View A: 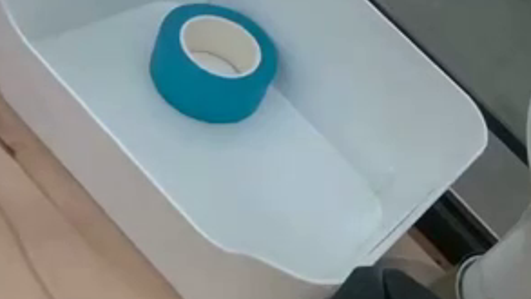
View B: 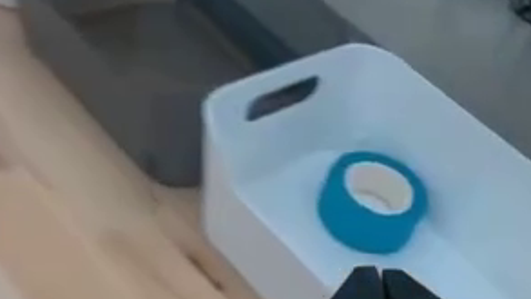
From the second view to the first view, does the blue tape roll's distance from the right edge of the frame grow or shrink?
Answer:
grow
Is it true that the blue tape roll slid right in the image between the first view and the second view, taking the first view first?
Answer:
yes
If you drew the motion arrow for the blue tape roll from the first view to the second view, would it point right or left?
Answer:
right
